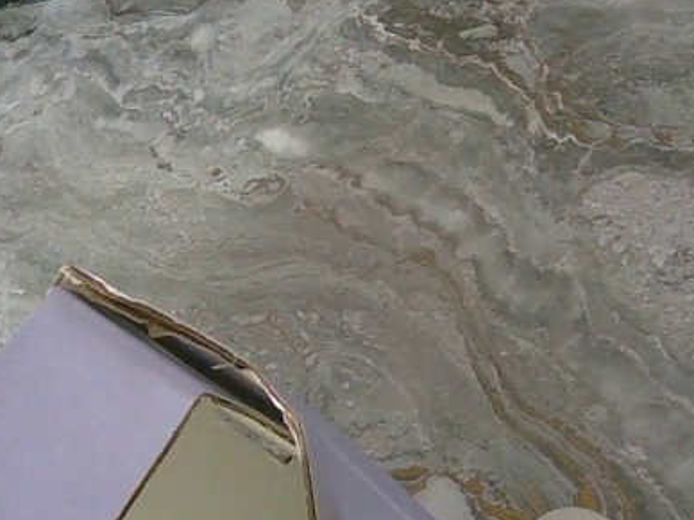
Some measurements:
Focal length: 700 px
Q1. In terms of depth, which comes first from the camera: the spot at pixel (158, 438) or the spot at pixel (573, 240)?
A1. The spot at pixel (158, 438).

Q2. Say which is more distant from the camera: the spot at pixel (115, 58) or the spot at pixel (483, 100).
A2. The spot at pixel (115, 58).

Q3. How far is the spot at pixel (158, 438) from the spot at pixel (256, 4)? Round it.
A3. Approximately 35 centimetres.

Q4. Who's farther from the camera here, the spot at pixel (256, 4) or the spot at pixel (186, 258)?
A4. The spot at pixel (256, 4).

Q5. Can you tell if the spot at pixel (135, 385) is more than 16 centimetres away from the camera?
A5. No.

